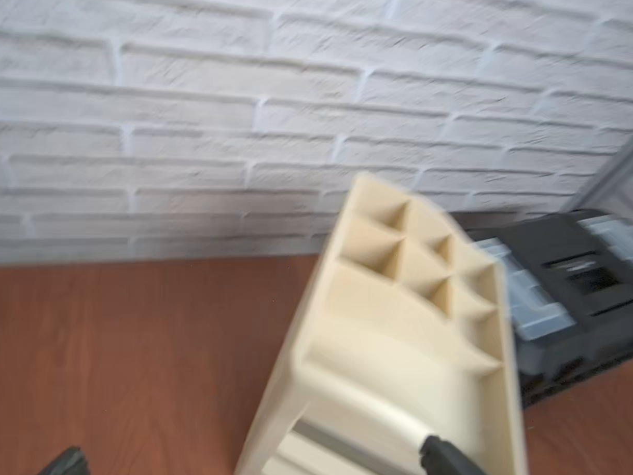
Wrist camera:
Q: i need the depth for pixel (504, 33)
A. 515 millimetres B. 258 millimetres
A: A
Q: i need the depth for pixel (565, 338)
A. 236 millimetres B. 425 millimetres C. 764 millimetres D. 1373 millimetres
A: B
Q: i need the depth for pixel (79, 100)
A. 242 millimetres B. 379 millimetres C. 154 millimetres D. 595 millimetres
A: B
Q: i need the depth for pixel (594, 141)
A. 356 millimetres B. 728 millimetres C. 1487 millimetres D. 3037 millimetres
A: B
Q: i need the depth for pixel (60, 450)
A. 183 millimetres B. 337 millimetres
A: B
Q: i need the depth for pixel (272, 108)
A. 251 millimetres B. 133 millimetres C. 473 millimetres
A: C
